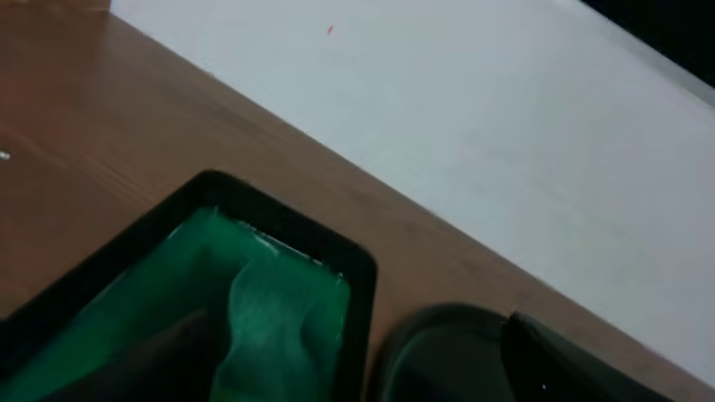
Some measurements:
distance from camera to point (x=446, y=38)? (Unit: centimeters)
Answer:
51.2 cm
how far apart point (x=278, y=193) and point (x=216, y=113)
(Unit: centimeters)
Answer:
17.5 cm
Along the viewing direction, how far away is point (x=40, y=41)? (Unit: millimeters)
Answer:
435 mm
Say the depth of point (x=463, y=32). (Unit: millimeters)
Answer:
505 mm
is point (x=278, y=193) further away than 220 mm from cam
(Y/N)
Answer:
Y
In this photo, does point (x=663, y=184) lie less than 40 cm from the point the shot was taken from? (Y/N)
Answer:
N
